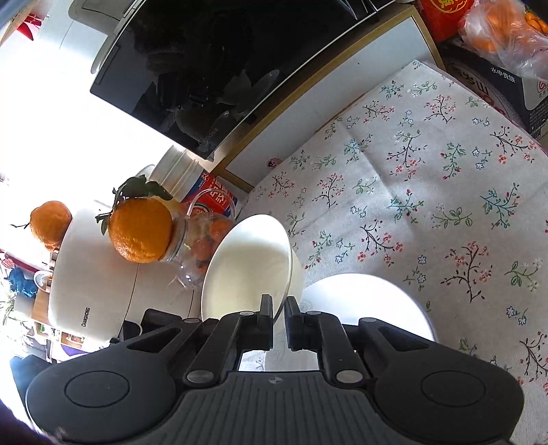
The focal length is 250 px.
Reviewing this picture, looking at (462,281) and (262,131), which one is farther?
(262,131)

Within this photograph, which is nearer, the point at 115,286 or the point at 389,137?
the point at 389,137

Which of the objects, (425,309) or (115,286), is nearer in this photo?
(425,309)

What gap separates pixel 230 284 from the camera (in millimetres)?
214

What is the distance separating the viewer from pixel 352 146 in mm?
340

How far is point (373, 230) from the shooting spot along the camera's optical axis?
0.271 meters

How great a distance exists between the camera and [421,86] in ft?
0.918

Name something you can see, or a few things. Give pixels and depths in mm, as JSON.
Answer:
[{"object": "white plate", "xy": [370, 301], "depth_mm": 208}]

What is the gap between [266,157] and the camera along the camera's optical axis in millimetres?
470

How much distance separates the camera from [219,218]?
39.5 centimetres

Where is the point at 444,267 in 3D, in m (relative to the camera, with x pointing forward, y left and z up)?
(0.200, -0.157, -0.024)

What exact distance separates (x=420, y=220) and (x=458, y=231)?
45 mm

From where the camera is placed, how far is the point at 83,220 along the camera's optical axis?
1.167 feet

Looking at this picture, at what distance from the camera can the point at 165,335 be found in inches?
3.01

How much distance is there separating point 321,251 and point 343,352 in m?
0.252

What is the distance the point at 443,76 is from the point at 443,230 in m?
0.241

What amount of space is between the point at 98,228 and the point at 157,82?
26.8 cm

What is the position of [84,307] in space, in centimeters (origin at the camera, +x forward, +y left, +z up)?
(32.3, 32.0, -11.0)
